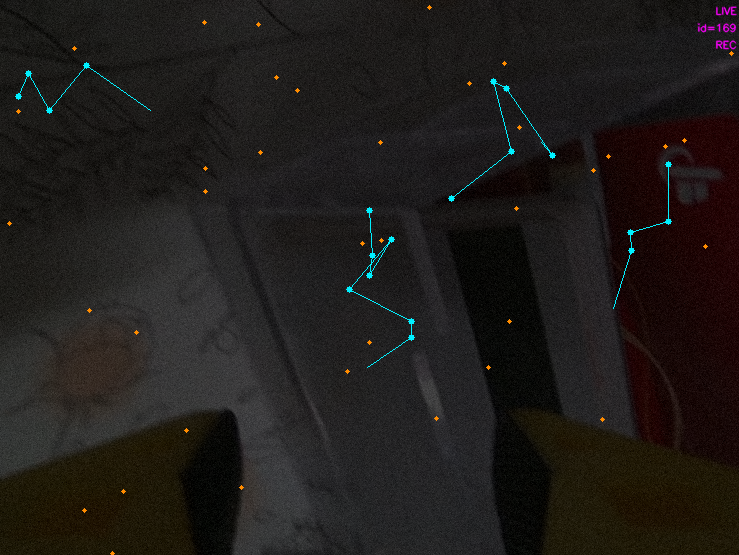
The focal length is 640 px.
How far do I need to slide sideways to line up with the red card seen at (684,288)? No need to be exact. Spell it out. fifty-nine millimetres right
